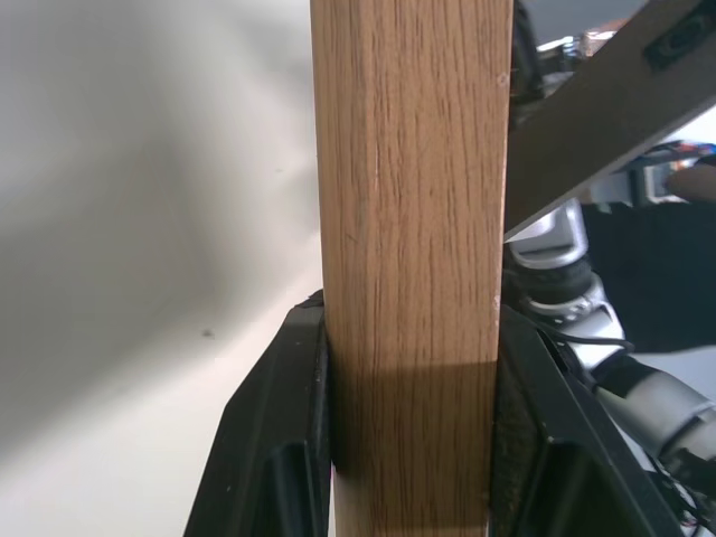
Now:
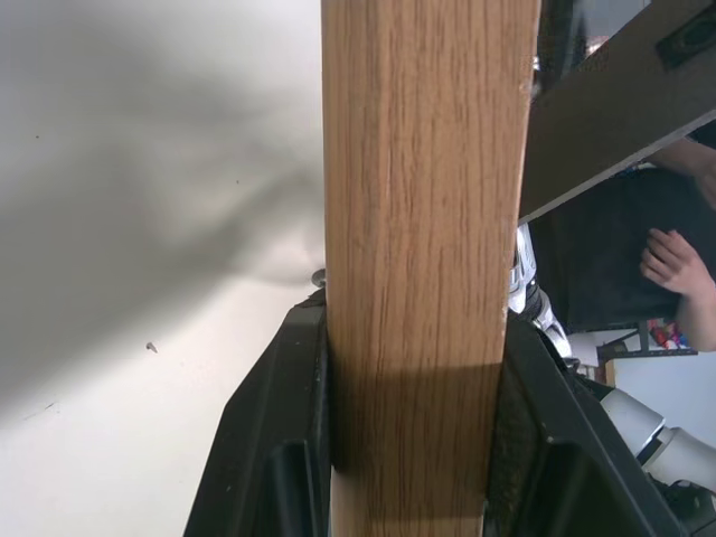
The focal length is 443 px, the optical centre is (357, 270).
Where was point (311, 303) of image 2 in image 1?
on the gripper
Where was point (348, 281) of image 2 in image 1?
moved
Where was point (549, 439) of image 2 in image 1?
on the gripper
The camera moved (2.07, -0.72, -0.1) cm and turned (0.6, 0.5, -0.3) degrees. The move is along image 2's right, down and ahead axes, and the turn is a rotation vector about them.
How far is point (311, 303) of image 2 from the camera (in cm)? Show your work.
Match in image 1: it moves with the camera, so can't triangulate
Estimated depth ≈ 8.7 cm
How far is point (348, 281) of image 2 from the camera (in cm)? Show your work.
Match in image 1: it moved, so can't triangulate
Estimated depth ≈ 6.8 cm
